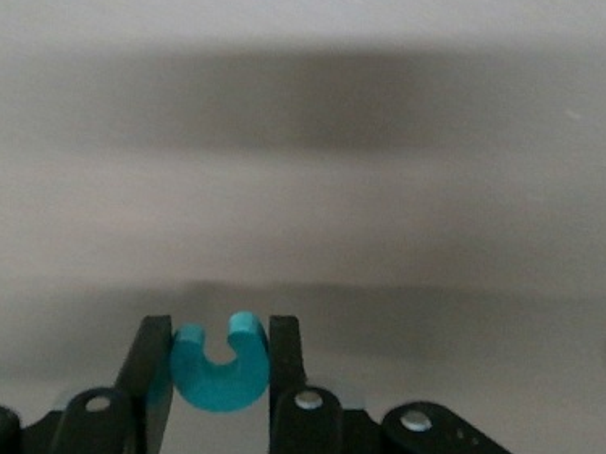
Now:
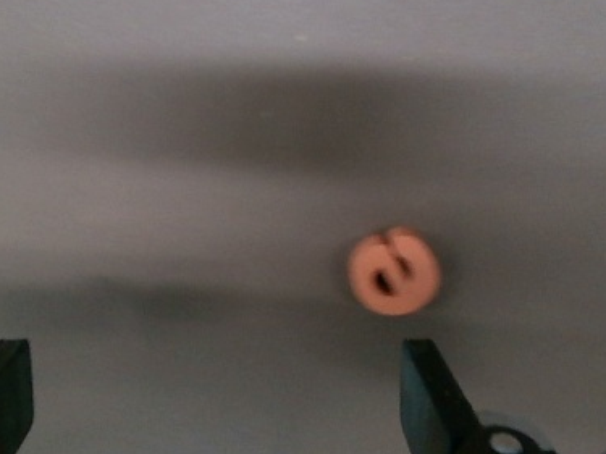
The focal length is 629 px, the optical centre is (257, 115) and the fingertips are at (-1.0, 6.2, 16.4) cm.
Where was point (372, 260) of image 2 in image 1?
out of view
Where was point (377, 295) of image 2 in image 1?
out of view
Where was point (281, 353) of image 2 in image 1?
[560, 450]
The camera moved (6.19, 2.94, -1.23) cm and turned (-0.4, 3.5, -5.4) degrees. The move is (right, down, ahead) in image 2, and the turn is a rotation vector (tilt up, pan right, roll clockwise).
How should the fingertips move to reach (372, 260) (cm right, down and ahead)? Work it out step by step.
In image 1: out of view, so can't triangulate
Depth ≈ 19.1 cm
Right of the camera = (x − centre x) × depth / focal length = (372 − 257) × 19.1 / 629 = 3.5 cm
Down from the camera = (y − centre y) × depth / focal length = (260 − 115) × 19.1 / 629 = 4.4 cm
From the fingertips = (right, down, depth) − fingertips = (3.5, 4.4, 19.1) − (-1.0, 6.2, 16.4) = (4.5, -1.8, 2.7) cm
If I closed now, would that point be between the fingertips? no
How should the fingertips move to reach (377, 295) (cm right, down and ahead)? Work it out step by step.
In image 1: out of view, so can't triangulate
Depth ≈ 19.2 cm
Right of the camera = (x − centre x) × depth / focal length = (377 − 257) × 19.2 / 629 = 3.7 cm
Down from the camera = (y − centre y) × depth / focal length = (295 − 115) × 19.2 / 629 = 5.5 cm
From the fingertips = (right, down, depth) − fingertips = (3.7, 5.5, 19.2) − (-1.0, 6.2, 16.4) = (4.7, -0.7, 2.8) cm
If I closed now, would that point be between the fingertips? no
